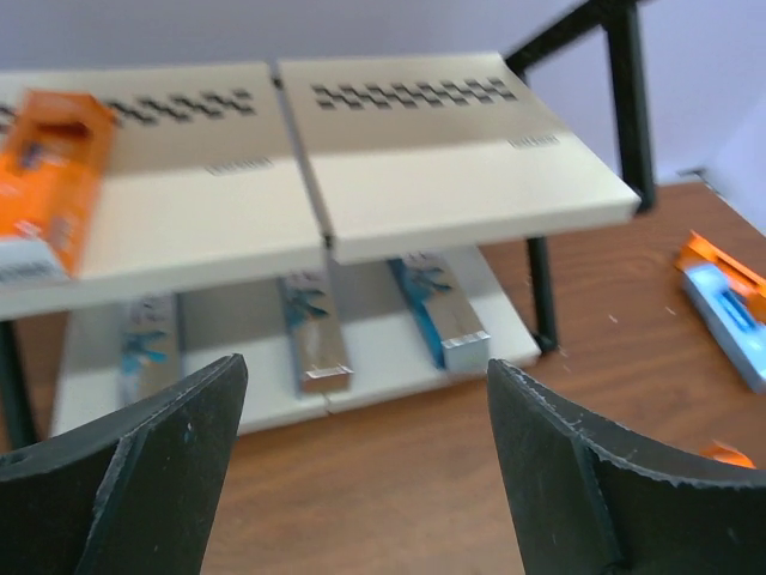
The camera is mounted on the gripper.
How far must I translate sideways so my jaws align with the orange toothpaste box at (x=54, y=156) in cm? Positive means right.
Answer: -18.8
Along the approach direction, how far must the gripper still advance to reach the orange toothpaste box at (x=54, y=156) in cm?
Answer: 16.0
